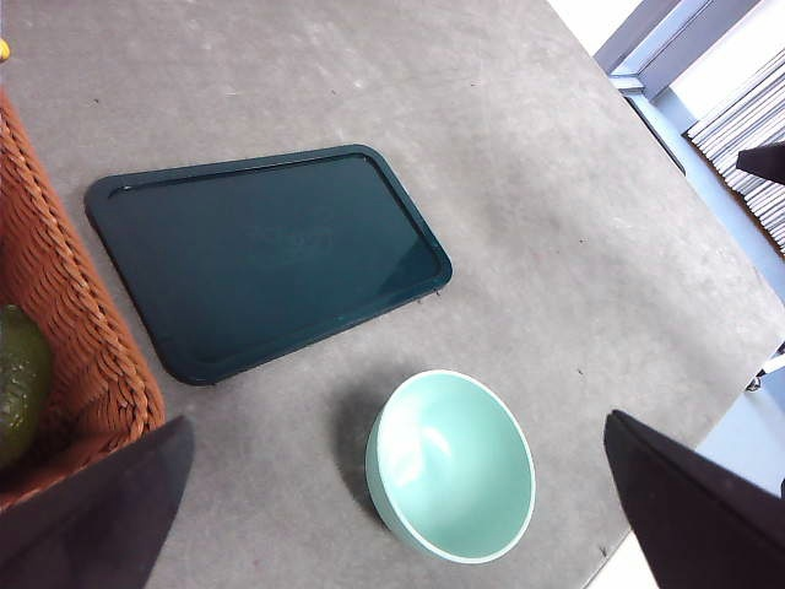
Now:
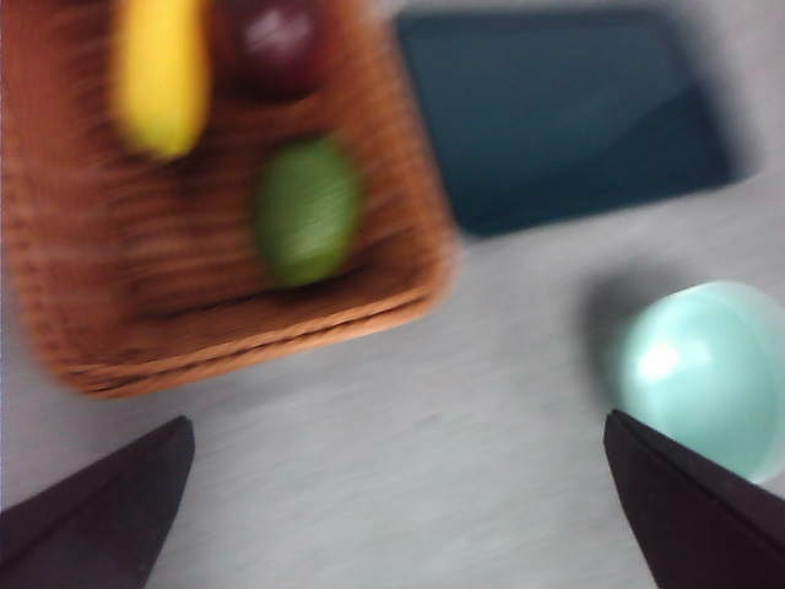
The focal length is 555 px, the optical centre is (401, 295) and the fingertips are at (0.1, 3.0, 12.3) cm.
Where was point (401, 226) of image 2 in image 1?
[101, 387]
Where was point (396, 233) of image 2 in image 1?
[99, 397]
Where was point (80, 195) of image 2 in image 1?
out of view
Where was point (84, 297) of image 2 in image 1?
out of view
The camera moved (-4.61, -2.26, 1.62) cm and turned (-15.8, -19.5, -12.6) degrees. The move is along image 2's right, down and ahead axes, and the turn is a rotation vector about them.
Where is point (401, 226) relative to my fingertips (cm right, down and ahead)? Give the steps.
In image 1: (101, 387)
Lens distortion: small
Without the rotation = (101, 387) rotated by (15.8, 19.5, 12.6) degrees = (318, 190)
Parallax in x = 318 − 401 = -83 px
Pixels from centre = 318 − 401 = -83 px
Depth = (focal length × move right − pixels from centre × move ahead) / parallax = (555 × (-4.61) − (-83) × 1.62) / (-83) = (-2558.55 − (-134.46)) / (-83) = -2424.09 / (-83) = 29.2 cm
Right of the camera = (x − centre x) × depth / focal length = (401 − 401) × 29.2 / 555 = 0.0 cm
Down from the camera = (y − centre y) × depth / focal length = (226 − 295) × 29.2 / 555 = -3.6 cm
From the fingertips = (right, down, depth) − fingertips = (0.0, -3.6, 29.2) − (0.1, 3.0, 12.3) = (-0.1, -6.6, 16.9) cm
If I closed now, would that point be between the fingertips? no
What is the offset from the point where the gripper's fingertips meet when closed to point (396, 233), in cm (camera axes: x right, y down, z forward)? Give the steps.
In image 1: (99, 397)
Lens distortion: small
Without the rotation = (99, 397) rotated by (15.8, 19.5, 12.6) degrees = (315, 198)
Parallax in x = 315 − 396 = -81 px
Pixels from centre = 315 − 401 = -86 px
Depth = (focal length × move right − pixels from centre × move ahead) / parallax = (555 × (-4.61) − (-86) × 1.62) / (-81) = (-2558.55 − (-139.32)) / (-81) = -2419.23 / (-81) = 29.9 cm
Right of the camera = (x − centre x) × depth / focal length = (396 − 401) × 29.9 / 555 = -0.3 cm
Down from the camera = (y − centre y) × depth / focal length = (233 − 295) × 29.9 / 555 = -3.3 cm
From the fingertips = (right, down, depth) − fingertips = (-0.3, -3.3, 29.9) − (0.1, 3.0, 12.3) = (-0.4, -6.3, 17.6) cm
If I closed now, would that point be between the fingertips? no
